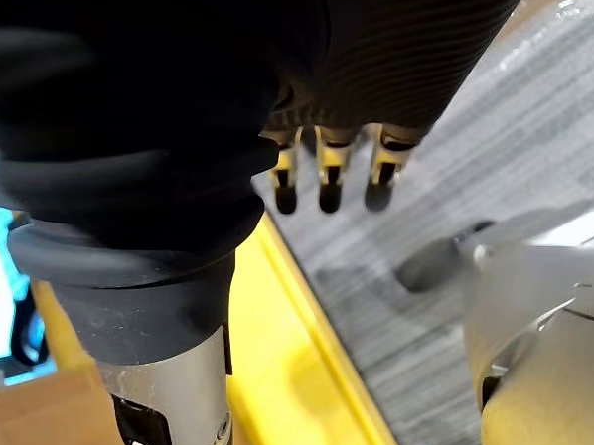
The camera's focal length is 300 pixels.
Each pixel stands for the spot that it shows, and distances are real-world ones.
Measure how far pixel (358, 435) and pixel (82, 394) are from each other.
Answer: approx 13 inches
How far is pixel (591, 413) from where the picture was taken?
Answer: It's 3 inches away.
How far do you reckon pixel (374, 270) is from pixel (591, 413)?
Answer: Approximately 21 inches.
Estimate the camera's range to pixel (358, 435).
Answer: 15 inches from the camera.
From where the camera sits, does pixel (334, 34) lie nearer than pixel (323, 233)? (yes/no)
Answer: yes
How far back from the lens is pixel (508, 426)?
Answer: Roughly 3 inches from the viewpoint.
